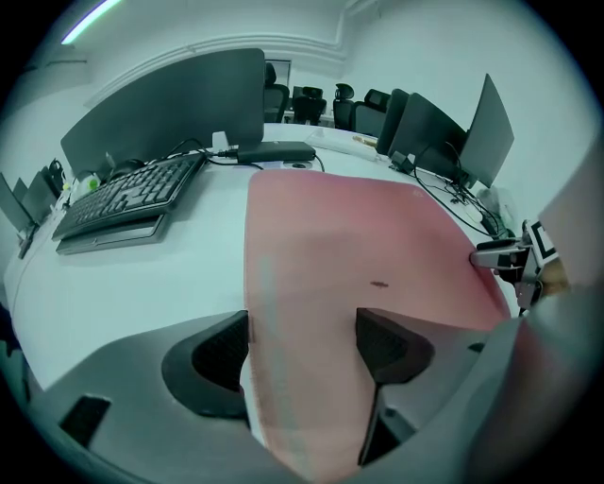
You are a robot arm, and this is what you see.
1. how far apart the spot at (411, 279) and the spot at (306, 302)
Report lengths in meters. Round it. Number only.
0.12
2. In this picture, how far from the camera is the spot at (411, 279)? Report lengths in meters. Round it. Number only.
0.14
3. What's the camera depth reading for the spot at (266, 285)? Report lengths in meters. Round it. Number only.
0.12
